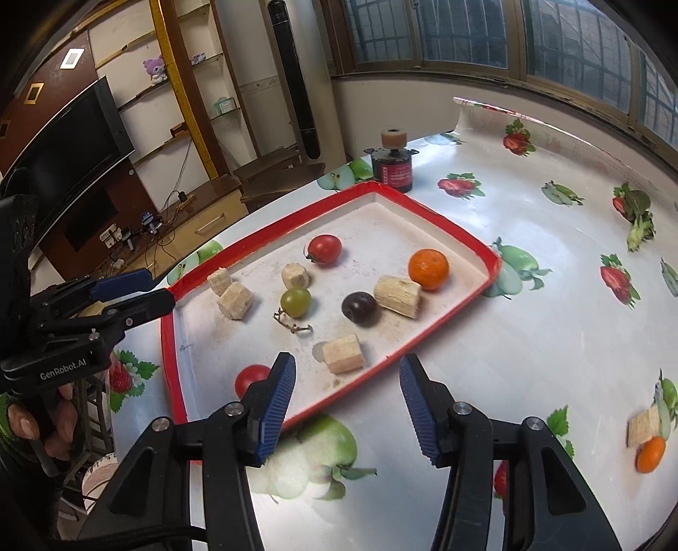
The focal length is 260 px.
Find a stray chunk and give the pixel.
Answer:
(643, 428)

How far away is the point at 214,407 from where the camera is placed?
0.599ft

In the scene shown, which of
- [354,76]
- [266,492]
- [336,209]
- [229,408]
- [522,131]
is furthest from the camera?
[354,76]

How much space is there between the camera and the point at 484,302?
21.1 cm

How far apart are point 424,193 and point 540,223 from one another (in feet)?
0.561

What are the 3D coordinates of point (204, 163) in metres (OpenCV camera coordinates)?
(-1.076, -0.976, 1.592)

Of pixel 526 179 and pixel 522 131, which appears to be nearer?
pixel 526 179

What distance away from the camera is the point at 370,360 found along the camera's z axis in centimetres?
19.4

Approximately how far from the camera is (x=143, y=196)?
1414 millimetres

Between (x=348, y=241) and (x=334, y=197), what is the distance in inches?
2.62

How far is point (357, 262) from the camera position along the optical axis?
26.3 cm

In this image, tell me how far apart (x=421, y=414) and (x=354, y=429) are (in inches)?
3.83

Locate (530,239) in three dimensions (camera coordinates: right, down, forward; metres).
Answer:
(0.221, -0.063, 0.250)

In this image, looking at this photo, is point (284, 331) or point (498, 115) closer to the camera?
point (284, 331)

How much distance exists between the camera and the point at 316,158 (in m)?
1.794

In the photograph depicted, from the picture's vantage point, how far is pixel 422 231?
27.9 cm

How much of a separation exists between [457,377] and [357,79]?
6.639ft

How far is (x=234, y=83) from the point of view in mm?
1244
